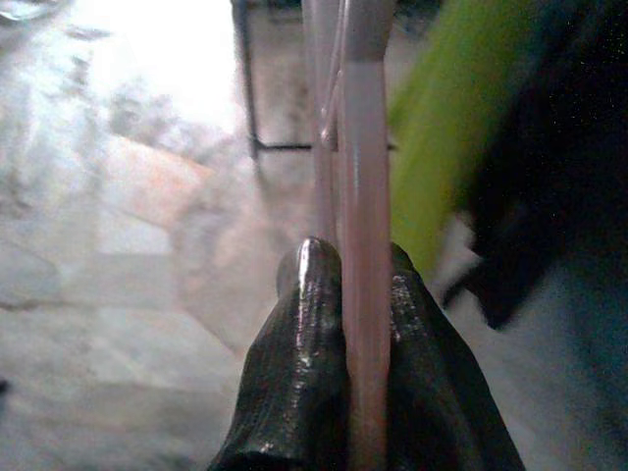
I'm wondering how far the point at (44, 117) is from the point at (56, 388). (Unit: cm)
Looks like 74 cm.
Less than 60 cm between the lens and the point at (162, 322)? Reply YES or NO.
NO
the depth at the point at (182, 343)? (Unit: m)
Looks like 0.73 m.
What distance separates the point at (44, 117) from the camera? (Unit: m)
1.06 m from the camera.
